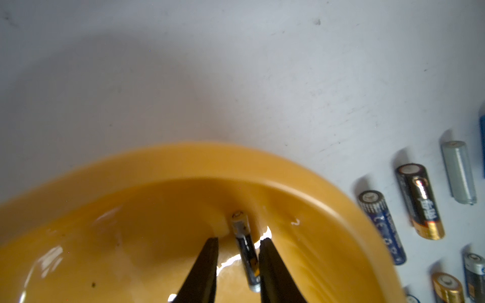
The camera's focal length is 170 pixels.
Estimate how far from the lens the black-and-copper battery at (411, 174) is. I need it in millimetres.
approx. 105 mm
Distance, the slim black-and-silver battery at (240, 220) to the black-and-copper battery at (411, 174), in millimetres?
approx. 109 mm
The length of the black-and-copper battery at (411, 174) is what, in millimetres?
approx. 50 mm
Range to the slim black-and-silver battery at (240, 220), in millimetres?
approx. 93 mm
